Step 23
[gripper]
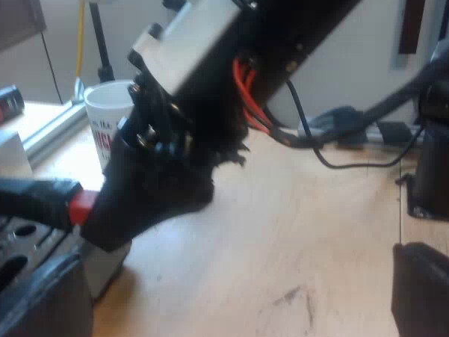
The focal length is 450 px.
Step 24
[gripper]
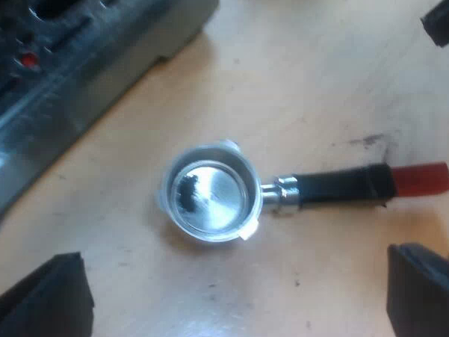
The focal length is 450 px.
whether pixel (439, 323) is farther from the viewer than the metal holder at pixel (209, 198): Nope
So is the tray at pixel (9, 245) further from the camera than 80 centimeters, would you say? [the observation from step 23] Nope
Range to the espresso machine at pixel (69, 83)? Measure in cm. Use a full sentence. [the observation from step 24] Relative to the camera, the espresso machine at pixel (69, 83) sits at a depth of 26.6 centimeters.
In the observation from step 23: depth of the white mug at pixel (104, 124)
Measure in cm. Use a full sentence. The white mug at pixel (104, 124) appears at a camera distance of 53.7 centimeters.
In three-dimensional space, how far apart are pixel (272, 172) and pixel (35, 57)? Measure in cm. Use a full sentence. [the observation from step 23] The 3D distance between pixel (272, 172) and pixel (35, 57) comes to 99.5 centimeters.
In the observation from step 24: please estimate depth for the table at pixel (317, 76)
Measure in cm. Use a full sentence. Relative to the camera, the table at pixel (317, 76) sits at a depth of 37.7 centimeters.
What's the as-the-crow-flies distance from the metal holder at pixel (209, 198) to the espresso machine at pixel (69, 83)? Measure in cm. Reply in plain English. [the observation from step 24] Straight-line distance, the metal holder at pixel (209, 198) to the espresso machine at pixel (69, 83): 10.7 centimeters.
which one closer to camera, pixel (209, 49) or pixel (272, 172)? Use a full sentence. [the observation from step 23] The nearer to the camera, of pixel (209, 49) and pixel (272, 172), is pixel (209, 49).
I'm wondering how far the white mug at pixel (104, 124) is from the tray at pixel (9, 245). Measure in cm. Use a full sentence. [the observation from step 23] distance from the tray at pixel (9, 245) to the white mug at pixel (104, 124) is roughly 19.4 centimeters
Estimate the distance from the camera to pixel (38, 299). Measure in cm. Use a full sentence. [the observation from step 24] The camera depth at pixel (38, 299) is 9.1 centimeters.
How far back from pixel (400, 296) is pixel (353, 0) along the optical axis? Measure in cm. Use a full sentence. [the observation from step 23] Along the optical axis, pixel (353, 0) is offset behind pixel (400, 296) by 9.0 centimeters.
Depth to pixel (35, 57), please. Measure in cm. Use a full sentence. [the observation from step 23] Looking through the camera, pixel (35, 57) is about 129.7 centimeters away.
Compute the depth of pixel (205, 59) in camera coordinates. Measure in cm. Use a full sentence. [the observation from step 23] Pixel (205, 59) lies at roughly 20.1 centimeters from the camera.
